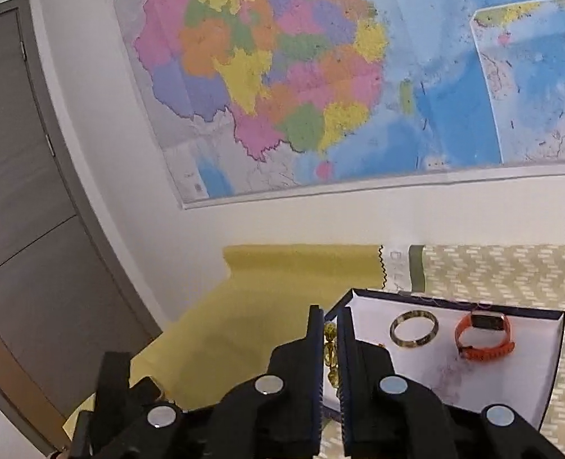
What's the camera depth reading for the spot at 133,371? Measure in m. 0.549 m.
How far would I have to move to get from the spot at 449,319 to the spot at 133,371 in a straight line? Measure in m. 0.528 m.
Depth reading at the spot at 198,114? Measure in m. 0.690 m.
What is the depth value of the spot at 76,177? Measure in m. 1.357 m.
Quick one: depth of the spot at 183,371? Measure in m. 0.505 m.
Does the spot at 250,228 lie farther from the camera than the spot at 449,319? Yep.
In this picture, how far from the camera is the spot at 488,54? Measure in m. 0.304 m.
